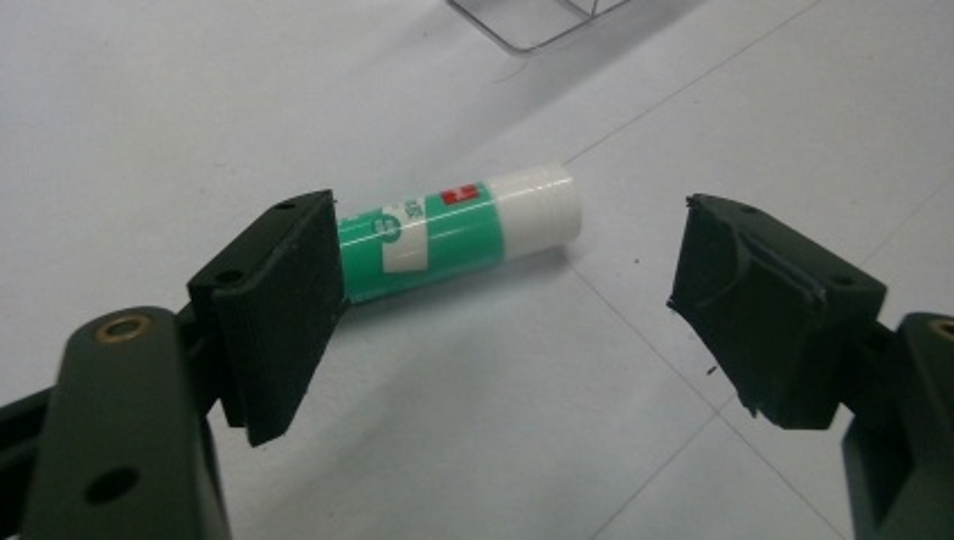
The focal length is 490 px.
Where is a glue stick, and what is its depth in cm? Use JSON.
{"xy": [462, 228], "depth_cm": 13.7}
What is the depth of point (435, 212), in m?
0.14
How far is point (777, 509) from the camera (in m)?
0.12
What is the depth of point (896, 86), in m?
0.21
